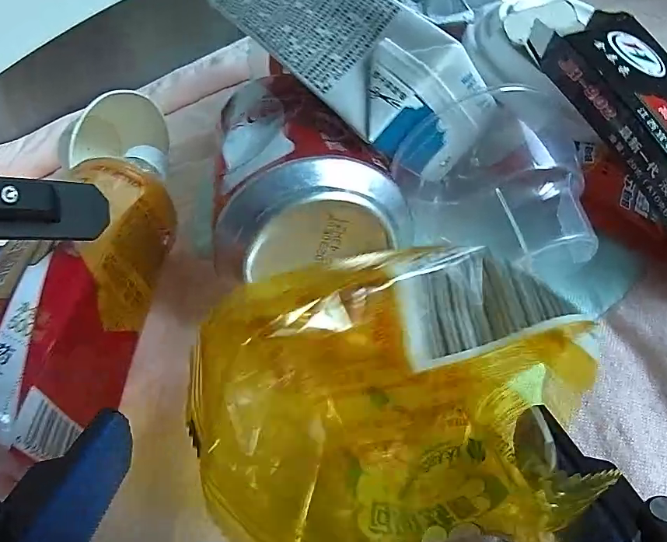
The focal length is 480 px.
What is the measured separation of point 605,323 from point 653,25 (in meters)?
0.32

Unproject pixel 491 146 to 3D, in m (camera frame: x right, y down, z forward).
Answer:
(0.045, -0.035, 0.128)

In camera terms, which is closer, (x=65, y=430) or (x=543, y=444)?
(x=543, y=444)

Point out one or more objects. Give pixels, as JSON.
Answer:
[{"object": "clear plastic cup", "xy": [505, 198]}, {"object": "yellow bag", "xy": [382, 410]}]

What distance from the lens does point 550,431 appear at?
85 mm

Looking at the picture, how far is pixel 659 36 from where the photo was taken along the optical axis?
0.882 ft

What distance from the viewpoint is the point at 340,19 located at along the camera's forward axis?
138 millimetres

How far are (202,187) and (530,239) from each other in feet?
0.67

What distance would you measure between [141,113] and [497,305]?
26.5cm

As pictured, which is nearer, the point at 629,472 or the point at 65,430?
the point at 629,472

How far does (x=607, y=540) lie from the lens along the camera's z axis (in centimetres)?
6.2

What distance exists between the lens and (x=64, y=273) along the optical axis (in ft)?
0.50

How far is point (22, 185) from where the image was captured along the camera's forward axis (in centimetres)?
11.3

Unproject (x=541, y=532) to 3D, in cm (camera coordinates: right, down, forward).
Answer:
(4.0, 4.9, 7.5)

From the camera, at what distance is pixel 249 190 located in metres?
0.13

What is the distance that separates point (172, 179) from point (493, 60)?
8.28 inches

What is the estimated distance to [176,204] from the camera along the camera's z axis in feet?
0.88

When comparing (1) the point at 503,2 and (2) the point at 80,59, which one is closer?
(1) the point at 503,2
